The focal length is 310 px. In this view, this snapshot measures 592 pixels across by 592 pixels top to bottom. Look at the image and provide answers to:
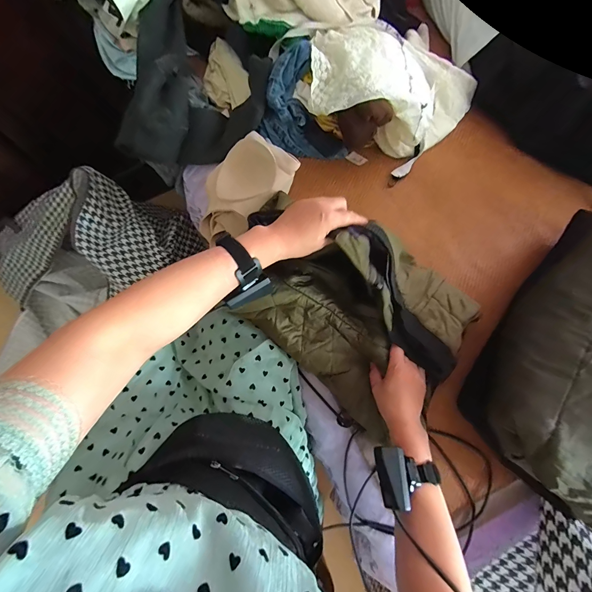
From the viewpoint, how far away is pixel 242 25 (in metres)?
0.65

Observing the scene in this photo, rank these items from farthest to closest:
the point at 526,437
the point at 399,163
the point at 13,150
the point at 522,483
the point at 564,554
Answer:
the point at 13,150 > the point at 399,163 > the point at 522,483 > the point at 564,554 > the point at 526,437

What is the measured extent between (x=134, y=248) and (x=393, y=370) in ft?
2.30

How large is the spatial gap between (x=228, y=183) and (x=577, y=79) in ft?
2.26

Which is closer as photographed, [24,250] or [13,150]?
[24,250]

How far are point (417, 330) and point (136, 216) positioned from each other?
2.564ft

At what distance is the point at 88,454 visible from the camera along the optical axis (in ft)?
1.52

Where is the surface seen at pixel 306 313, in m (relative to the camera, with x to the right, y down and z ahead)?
(0.017, 0.029, 0.514)

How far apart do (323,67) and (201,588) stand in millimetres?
750

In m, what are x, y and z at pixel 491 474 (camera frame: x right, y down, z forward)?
(0.332, 0.303, 0.524)

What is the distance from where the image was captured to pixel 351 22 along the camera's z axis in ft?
2.08

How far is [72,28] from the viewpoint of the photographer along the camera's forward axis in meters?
0.89

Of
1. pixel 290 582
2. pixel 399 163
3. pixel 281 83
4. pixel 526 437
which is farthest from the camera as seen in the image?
pixel 399 163

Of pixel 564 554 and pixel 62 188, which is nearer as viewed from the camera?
pixel 564 554

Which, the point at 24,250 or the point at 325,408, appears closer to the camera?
the point at 325,408

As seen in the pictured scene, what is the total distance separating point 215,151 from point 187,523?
699mm

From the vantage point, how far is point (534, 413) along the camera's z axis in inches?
14.72

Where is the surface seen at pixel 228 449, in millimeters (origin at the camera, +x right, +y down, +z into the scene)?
(-90, 206, 414)

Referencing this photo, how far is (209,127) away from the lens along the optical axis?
2.344ft

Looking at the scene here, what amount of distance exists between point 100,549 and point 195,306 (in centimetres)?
21.4

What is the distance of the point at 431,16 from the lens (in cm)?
81.5

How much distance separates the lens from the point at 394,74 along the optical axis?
1.856 feet

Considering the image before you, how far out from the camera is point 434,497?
1.286 feet
